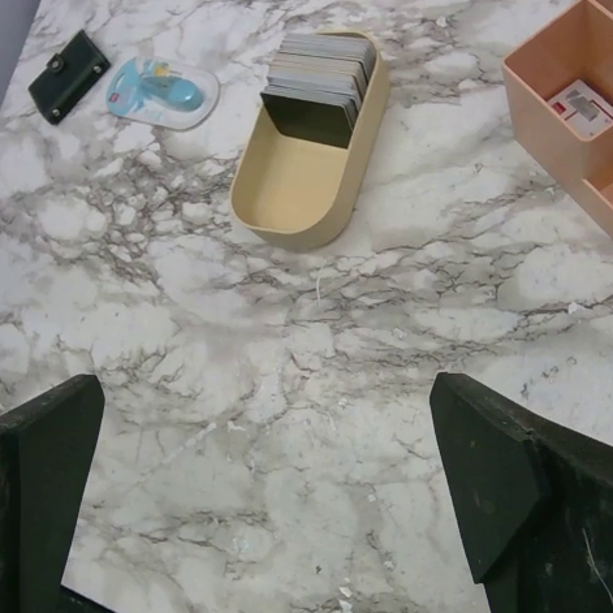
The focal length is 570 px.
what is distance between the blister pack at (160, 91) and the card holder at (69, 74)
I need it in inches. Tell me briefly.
Estimated: 6.7 in.

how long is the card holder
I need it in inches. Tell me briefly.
I'd say 4.2 in.

